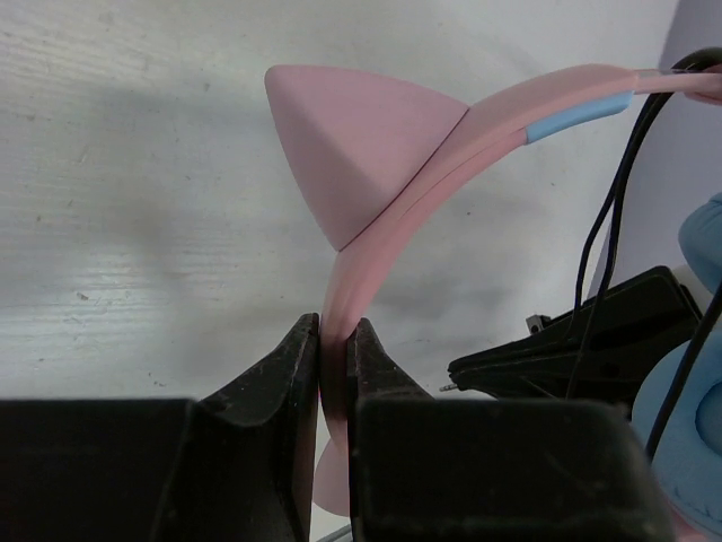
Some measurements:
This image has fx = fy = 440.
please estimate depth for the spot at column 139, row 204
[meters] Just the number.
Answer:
0.178
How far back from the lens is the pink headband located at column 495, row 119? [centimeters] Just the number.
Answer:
9.9
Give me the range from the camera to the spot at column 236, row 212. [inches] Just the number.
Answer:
8.2
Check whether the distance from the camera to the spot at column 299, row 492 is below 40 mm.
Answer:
No
